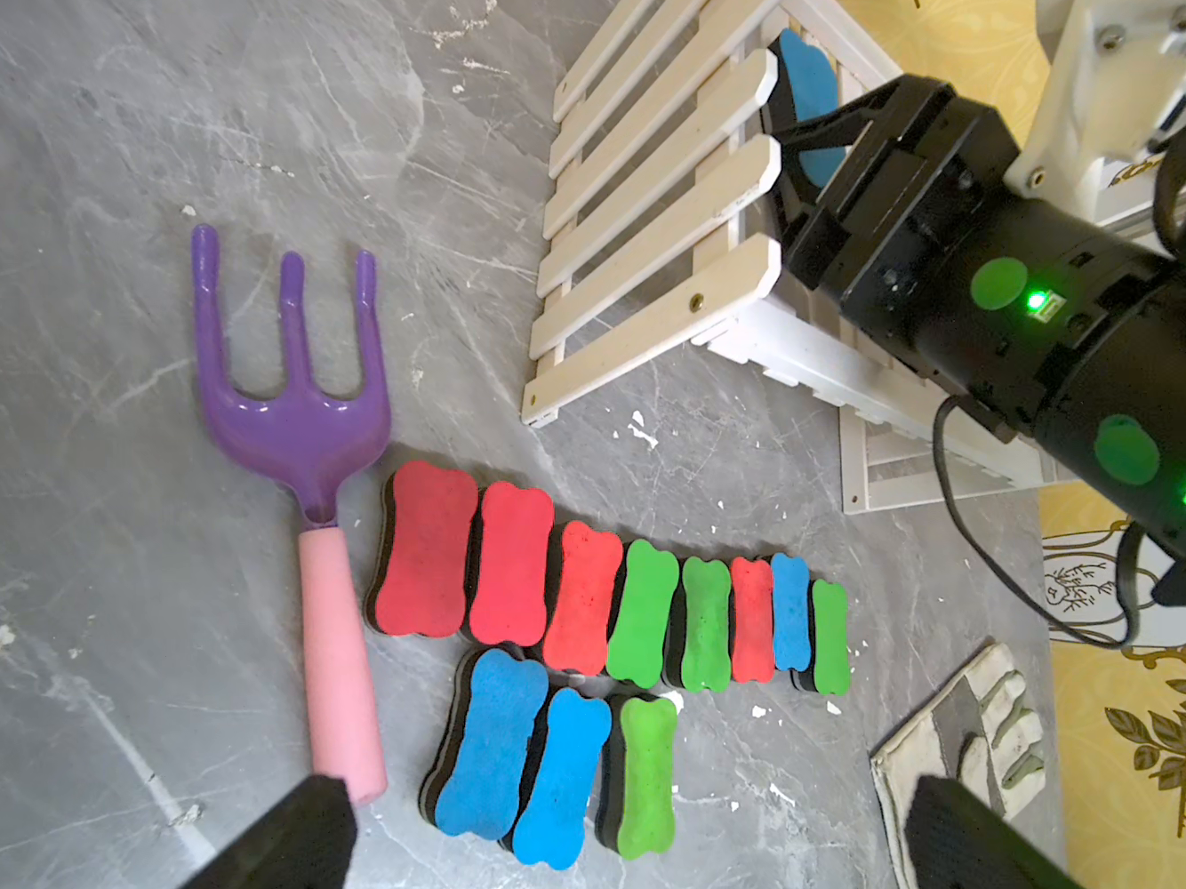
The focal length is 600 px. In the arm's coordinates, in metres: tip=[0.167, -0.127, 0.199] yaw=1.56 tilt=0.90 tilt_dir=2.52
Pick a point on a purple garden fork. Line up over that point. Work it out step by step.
Purple garden fork: pixel (300, 436)
Where the gripper would land: (357, 700)
Offset right in the image ≈ -0.030 m
Offset up in the image ≈ 0.100 m
Image right, in the arm's axes = (cos(yaw), sin(yaw)) = (cos(1.56), sin(1.56)) = (0.011, 1.000)
Image up, in the arm's axes = (-sin(yaw), cos(yaw)) = (-1.000, 0.011)
Move = offset right · image right + offset up · image up = -0.030 · (0.011, 1.000) + 0.100 · (-1.000, 0.011) = (-0.100, -0.029) m
Target = tip + move = (0.167, -0.127) + (-0.100, -0.029) = (0.067, -0.156) m
Length of the move = √((-0.100)² + (-0.029)²) = 0.104 m
Lined up to begin with (within 0.02 m)? 0.104 ≥ 0.02, so no
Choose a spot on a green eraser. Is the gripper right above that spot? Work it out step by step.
Green eraser: pixel (649, 565)
Where the gripper would land: (357, 700)
Offset right in the image ≈ 0.150 m
Offset up in the image ≈ 0.058 m
Image right, in the arm's axes = (cos(yaw), sin(yaw)) = (cos(1.56), sin(1.56)) = (0.011, 1.000)
Image up, in the arm's axes = (-sin(yaw), cos(yaw)) = (-1.000, 0.011)
Move = offset right · image right + offset up · image up = 0.150 · (0.011, 1.000) + 0.058 · (-1.000, 0.011) = (-0.056, 0.151) m
Target = tip + move = (0.167, -0.127) + (-0.056, 0.151) = (0.111, 0.024) m
Length of the move = √((-0.056)² + 0.151²) = 0.161 m
Lined up (within 0.02 m)? 0.161 ≥ 0.02, so no
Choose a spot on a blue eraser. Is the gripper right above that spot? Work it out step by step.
Blue eraser: pixel (548, 836)
Where the gripper would land: (357, 700)
Offset right in the image ≈ 0.091 m
Offset up in the image ≈ -0.062 m
Image right, in the arm's axes = (cos(yaw), sin(yaw)) = (cos(1.56), sin(1.56)) = (0.011, 1.000)
Image up, in the arm's axes = (-sin(yaw), cos(yaw)) = (-1.000, 0.011)
Move = offset right · image right + offset up · image up = 0.091 · (0.011, 1.000) + (-0.062) · (-1.000, 0.011) = (0.063, 0.090) m
Target = tip + move = (0.167, -0.127) + (0.063, 0.090) = (0.230, -0.037) m
Length of the move = √(0.063² + 0.090²) = 0.110 m
Lined up (within 0.02 m)? 0.110 ≥ 0.02, so no
